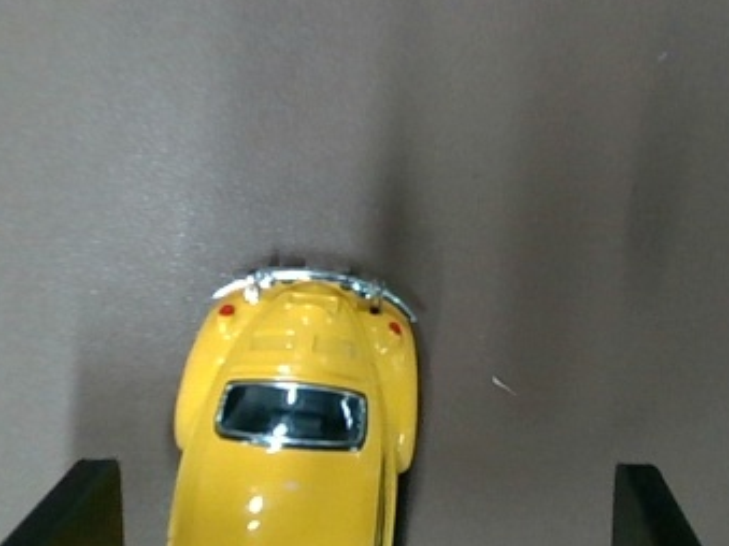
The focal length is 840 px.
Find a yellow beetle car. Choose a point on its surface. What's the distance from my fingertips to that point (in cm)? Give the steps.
Where the fingertips would meet: pixel (371, 483), depth ≈ 16.4 cm
Yellow beetle car: pixel (295, 415), depth ≈ 14.5 cm
Ahead = object depth - fingertip depth = 14.5 - 16.4 = -1.9 cm
Right of the fingertips ≈ -1.2 cm
Down from the fingertips ≈ -1.9 cm
Straight-line distance = √(ahead² + right² + down²) = √((-1.9)² + (-1.2)² + (-1.9)²) = 2.9 cm
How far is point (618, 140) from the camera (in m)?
0.18
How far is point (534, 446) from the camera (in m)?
0.18
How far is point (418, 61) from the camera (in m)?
0.18
